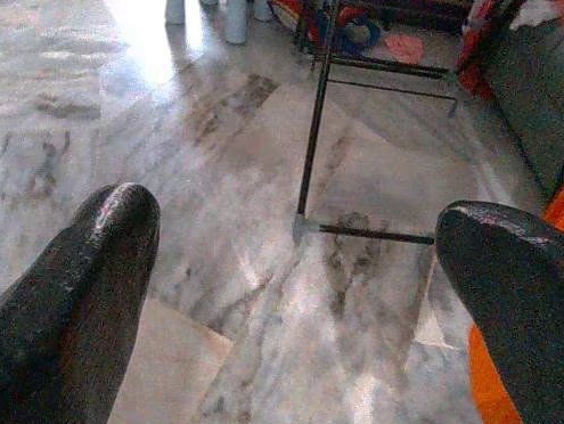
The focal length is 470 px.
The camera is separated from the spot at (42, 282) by 6.4 cm.
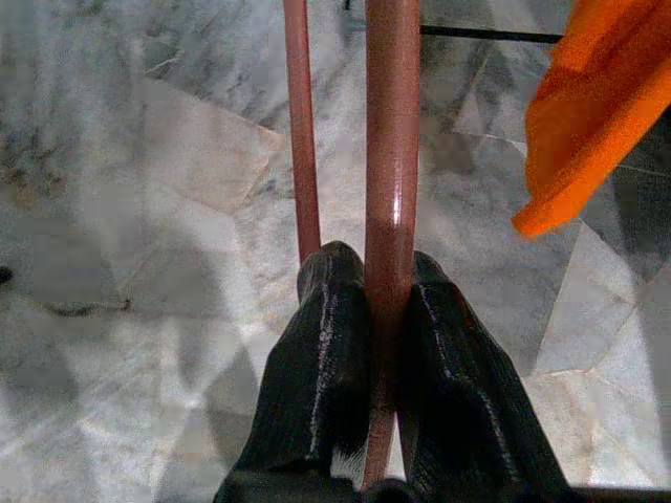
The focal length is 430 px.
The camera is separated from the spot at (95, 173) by 79.6 cm.
